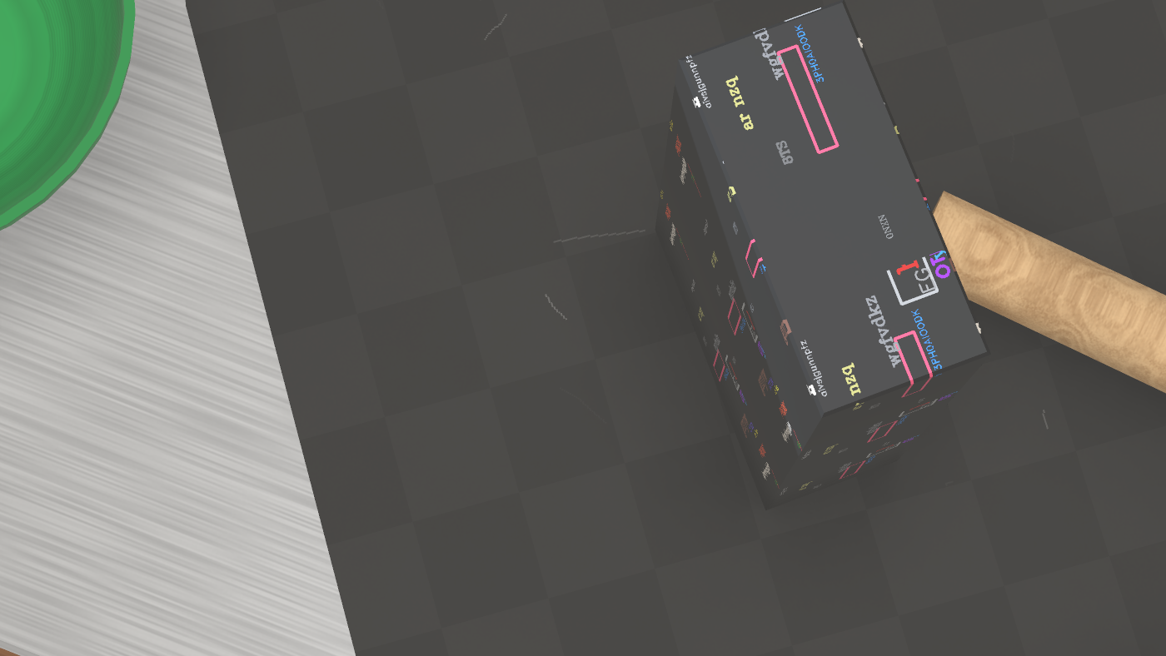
Q: Estimate the distance from the camera to the surface at (914, 296).
1. 56.4 cm 2. 28.1 cm 3. 113.2 cm 4. 14.0 cm
A: 1. 56.4 cm
Q: The surface at (899, 625) is how far from the camera?
1. 431.5 cm 2. 237.4 cm 3. 130.6 cm 4. 71.9 cm
A: 4. 71.9 cm
Q: What distance is the surface at (683, 48) from the camera at?
1. 118.1 cm 2. 185.9 cm 3. 75.0 cm
A: 3. 75.0 cm
Q: Could you estimate how far the surface at (391, 424) is from the camera?
1. 33.6 cm 2. 72.9 cm 3. 49.5 cm
A: 2. 72.9 cm
Q: Range to the surface at (1037, 2)?
1. 75.3 cm 2. 106.6 cm 3. 53.2 cm
A: 1. 75.3 cm
Q: How far away does the surface at (612, 57) sit from the point where this was shot?
1. 115.1 cm 2. 48.8 cm 3. 75.0 cm
A: 3. 75.0 cm
Q: Tell me the distance from the viewpoint to the surface at (611, 271).
1. 73.8 cm 2. 153.9 cm 3. 321.0 cm 4. 35.4 cm
A: 1. 73.8 cm
